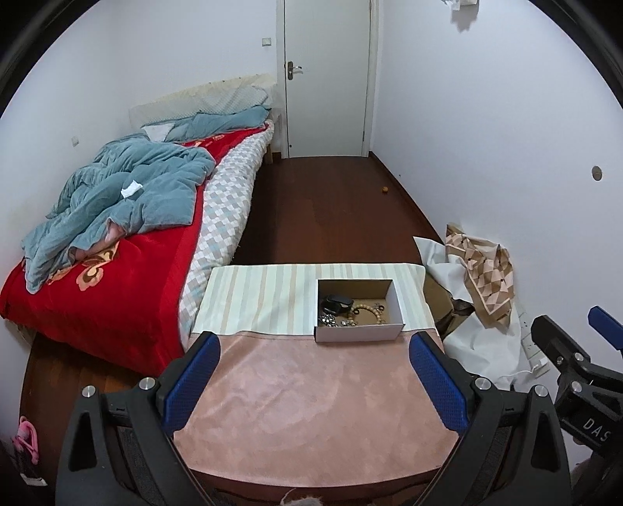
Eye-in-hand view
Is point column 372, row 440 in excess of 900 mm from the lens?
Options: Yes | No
No

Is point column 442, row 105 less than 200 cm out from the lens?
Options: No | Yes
Yes

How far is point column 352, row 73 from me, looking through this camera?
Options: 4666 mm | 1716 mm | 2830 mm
1716 mm

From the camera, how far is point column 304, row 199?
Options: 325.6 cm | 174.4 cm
174.4 cm

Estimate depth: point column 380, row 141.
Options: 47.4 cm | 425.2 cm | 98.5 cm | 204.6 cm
204.6 cm

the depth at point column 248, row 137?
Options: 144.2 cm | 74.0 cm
144.2 cm

